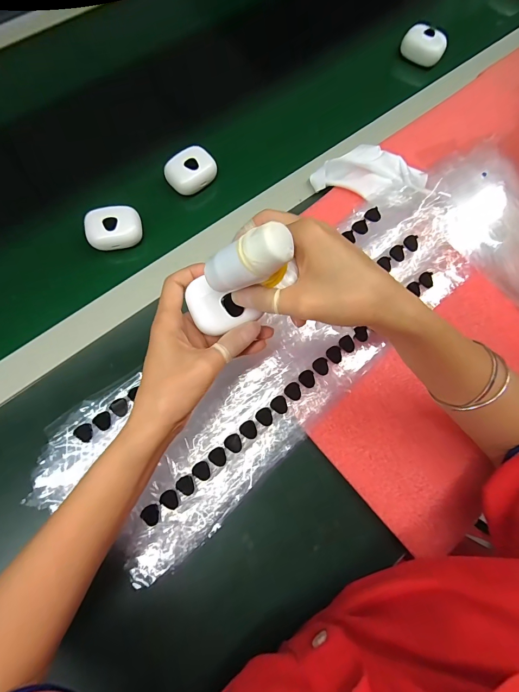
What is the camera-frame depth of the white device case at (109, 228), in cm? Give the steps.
Edges: (83, 228), (142, 228)
Actual span across the line of sight ~ 6.6 cm
Apparent span = 142 - 83 = 59 px
Focal length ~ 330 px
Distance from the camera = focal length * actual span / apparent span = 330 * 6.6 / 59 = 36.9 cm
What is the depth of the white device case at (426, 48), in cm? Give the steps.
Edges: (404, 35), (443, 55)
Actual span across the line of sight ~ 6.2 cm
Apparent span = sqrt((443 - 404)**2 + (55 - 35)**2) = 44 px
Distance from the camera = focal length * actual span / apparent span = 330 * 6.2 / 44 = 46.5 cm
